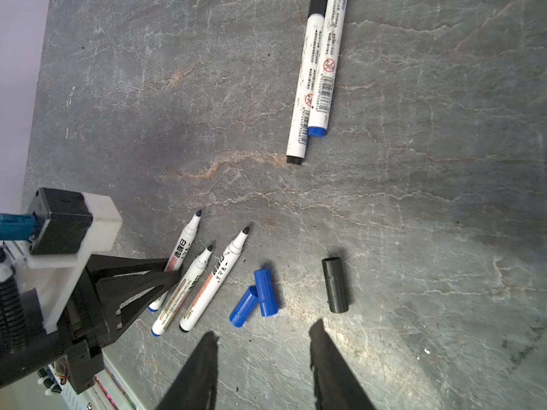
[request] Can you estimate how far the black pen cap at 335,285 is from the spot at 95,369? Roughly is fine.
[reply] 0.20 metres
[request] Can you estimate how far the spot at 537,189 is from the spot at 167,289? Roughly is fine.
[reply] 0.29 metres
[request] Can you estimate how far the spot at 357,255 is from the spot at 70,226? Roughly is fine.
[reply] 0.19 metres
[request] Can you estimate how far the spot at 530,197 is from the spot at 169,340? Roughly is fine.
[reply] 0.32 metres
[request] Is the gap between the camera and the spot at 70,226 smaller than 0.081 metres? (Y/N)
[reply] N
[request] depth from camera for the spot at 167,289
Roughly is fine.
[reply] 0.27 metres
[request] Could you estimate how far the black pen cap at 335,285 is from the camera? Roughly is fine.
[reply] 0.19 metres
